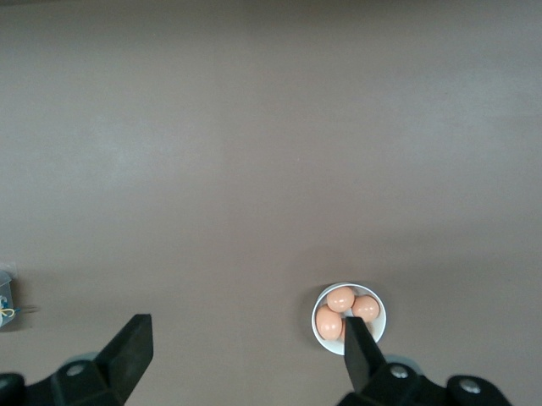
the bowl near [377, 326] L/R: right
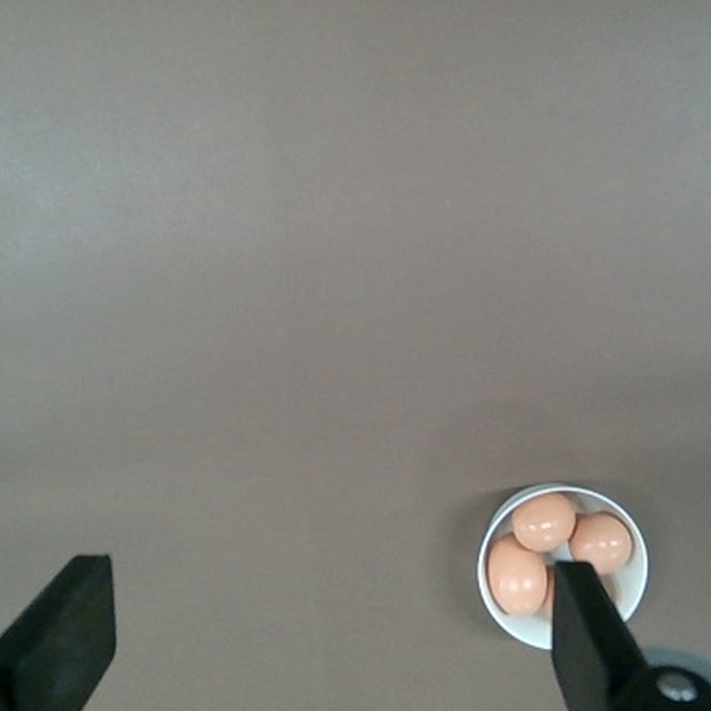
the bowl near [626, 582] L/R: right
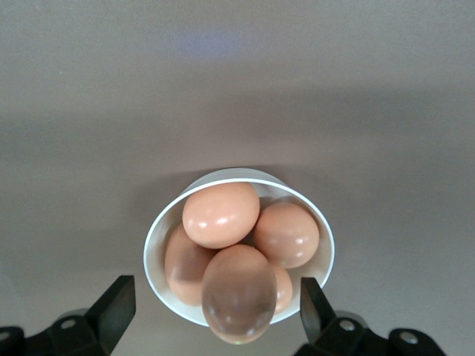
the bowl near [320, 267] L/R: right
